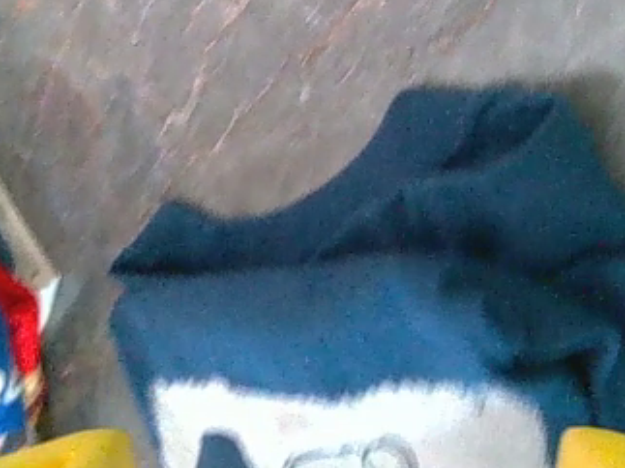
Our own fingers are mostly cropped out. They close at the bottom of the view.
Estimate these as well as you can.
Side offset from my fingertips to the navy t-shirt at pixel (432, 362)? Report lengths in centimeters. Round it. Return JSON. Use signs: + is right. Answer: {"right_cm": 2}
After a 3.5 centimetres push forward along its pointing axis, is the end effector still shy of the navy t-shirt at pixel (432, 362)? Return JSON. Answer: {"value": true}
